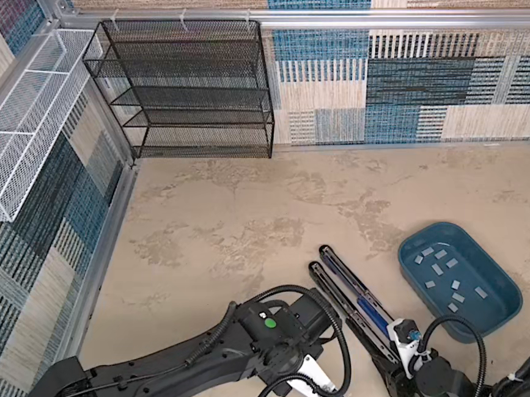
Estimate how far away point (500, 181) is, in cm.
116.7
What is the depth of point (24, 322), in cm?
85.3
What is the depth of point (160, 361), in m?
0.493
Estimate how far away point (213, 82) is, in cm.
111.7
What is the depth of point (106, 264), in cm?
103.3
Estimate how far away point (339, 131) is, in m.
1.243
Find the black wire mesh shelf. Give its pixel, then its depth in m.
(178, 88), 1.123 m
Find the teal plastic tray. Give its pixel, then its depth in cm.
(454, 273), 99.3 cm
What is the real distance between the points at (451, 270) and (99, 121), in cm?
90.6
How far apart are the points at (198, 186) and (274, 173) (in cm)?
19.4
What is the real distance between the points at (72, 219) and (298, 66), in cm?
60.9
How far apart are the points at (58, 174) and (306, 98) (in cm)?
57.7
